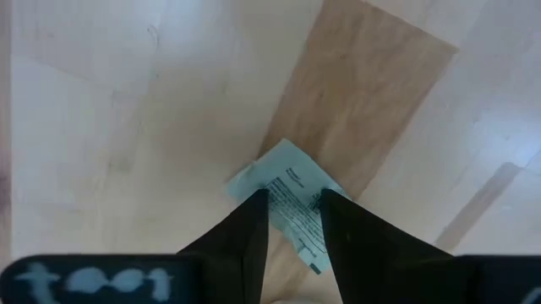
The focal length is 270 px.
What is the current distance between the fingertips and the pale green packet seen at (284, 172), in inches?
0.5
